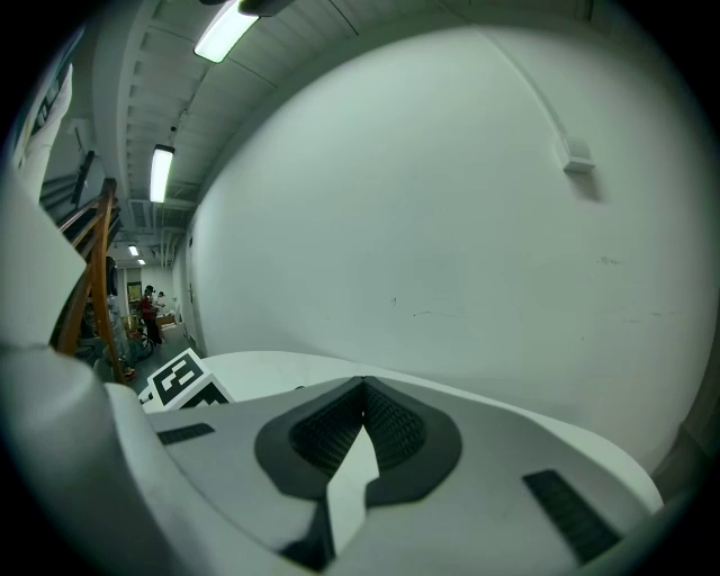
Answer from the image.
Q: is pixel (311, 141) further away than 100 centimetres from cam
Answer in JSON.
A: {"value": false}
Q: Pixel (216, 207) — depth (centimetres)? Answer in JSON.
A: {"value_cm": 118}
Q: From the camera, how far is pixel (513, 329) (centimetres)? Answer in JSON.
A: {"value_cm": 31}
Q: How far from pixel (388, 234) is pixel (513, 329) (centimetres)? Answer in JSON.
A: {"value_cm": 39}
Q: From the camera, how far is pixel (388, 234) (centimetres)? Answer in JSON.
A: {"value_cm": 45}
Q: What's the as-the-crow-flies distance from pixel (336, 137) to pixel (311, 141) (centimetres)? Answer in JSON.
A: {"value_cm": 15}
